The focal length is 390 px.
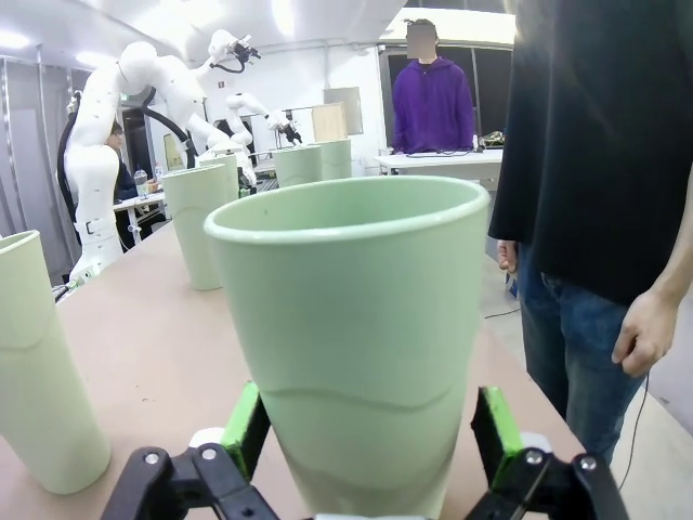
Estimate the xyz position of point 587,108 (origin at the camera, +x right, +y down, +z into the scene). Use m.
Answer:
(0.301, -0.206, 0.389)

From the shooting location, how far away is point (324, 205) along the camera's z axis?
0.464 feet

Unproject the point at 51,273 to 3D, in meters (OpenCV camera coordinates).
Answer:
(-2.961, -0.003, 3.088)

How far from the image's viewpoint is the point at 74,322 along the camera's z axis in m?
0.453

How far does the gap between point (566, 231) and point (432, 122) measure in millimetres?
1866

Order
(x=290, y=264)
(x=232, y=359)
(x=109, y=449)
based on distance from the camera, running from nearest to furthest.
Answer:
1. (x=290, y=264)
2. (x=109, y=449)
3. (x=232, y=359)

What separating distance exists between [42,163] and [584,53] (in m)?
4.335

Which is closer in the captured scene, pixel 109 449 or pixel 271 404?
pixel 271 404

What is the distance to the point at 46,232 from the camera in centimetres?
302.2

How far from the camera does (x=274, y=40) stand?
4901 mm

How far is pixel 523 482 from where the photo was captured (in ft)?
0.254

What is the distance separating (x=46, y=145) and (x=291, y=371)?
445.0 centimetres

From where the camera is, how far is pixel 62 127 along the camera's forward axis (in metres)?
3.240

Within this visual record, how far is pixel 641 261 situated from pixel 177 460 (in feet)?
1.740

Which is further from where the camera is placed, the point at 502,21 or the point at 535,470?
the point at 502,21

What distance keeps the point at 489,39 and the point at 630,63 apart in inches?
252.99

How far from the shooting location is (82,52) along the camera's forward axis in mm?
3097

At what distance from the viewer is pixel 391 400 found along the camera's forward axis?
84mm

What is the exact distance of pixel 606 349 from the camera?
478 mm

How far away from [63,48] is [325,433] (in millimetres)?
4678

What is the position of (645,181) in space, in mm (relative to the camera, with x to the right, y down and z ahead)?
(364, -112, 363)

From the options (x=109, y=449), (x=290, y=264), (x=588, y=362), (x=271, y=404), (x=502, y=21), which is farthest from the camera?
(x=502, y=21)

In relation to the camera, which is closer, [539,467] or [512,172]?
[539,467]
